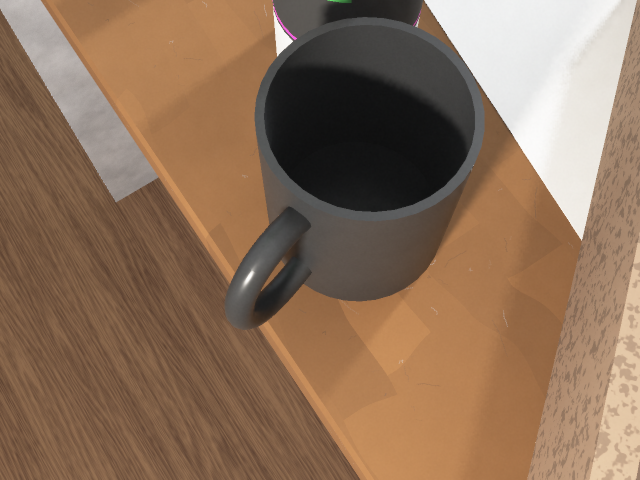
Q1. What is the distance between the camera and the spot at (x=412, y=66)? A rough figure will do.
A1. roughly 28 cm

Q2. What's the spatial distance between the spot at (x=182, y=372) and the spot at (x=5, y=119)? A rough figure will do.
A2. roughly 54 cm

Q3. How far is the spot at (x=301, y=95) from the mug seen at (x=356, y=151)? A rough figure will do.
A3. roughly 6 cm

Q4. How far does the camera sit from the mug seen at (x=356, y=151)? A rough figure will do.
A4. roughly 34 cm

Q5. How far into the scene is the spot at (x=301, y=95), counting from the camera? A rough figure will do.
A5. roughly 29 cm

